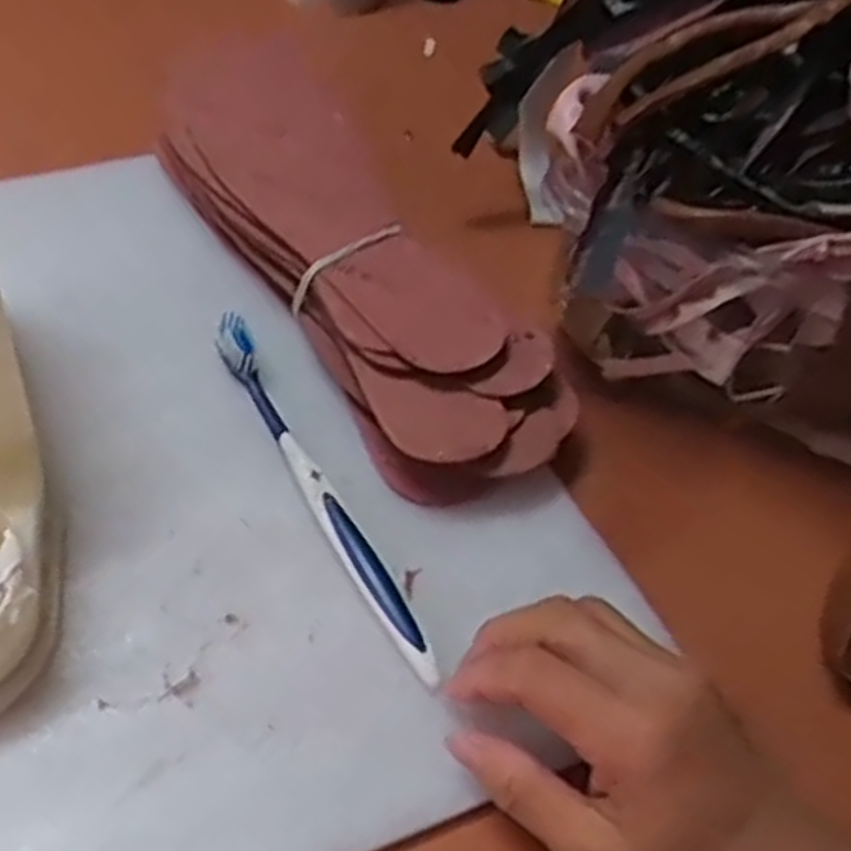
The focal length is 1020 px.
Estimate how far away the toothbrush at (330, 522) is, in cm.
42.4
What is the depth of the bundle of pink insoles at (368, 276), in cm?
50.2
